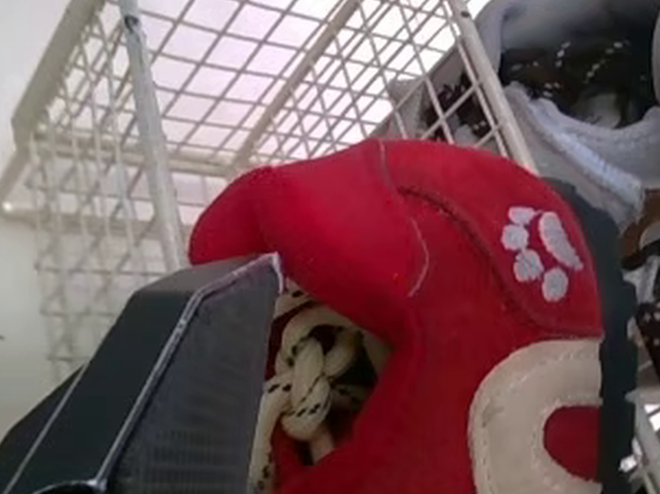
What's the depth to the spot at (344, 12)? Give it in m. 0.24
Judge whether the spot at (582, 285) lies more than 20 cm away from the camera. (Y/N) N
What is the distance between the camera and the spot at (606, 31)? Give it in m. 0.19
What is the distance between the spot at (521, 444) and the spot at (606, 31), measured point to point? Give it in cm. 11
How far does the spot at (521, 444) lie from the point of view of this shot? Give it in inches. 5
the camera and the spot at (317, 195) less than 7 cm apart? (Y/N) N
